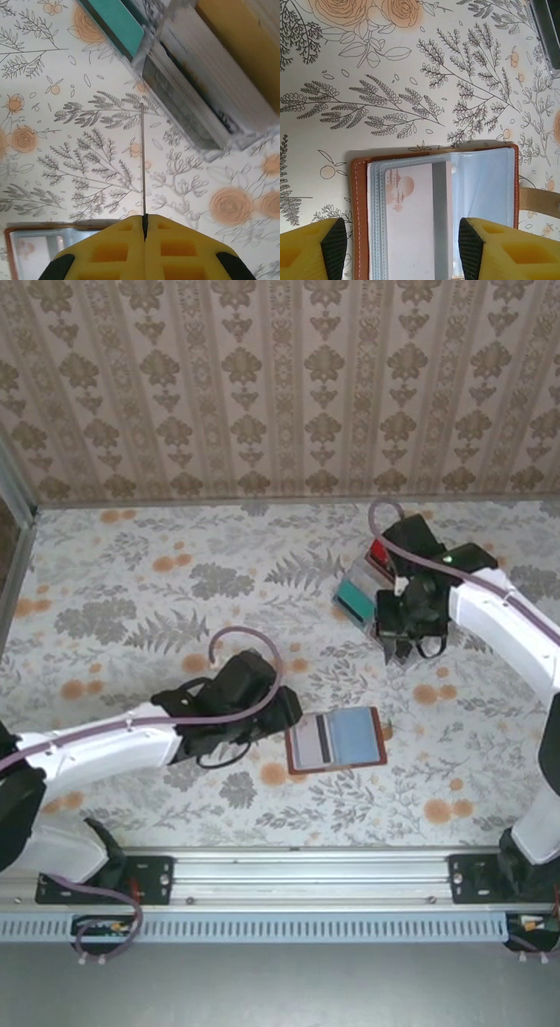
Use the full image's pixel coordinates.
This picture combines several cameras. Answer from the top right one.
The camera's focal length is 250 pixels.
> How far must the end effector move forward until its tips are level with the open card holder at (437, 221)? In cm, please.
6.0 centimetres
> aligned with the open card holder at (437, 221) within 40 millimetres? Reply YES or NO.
NO
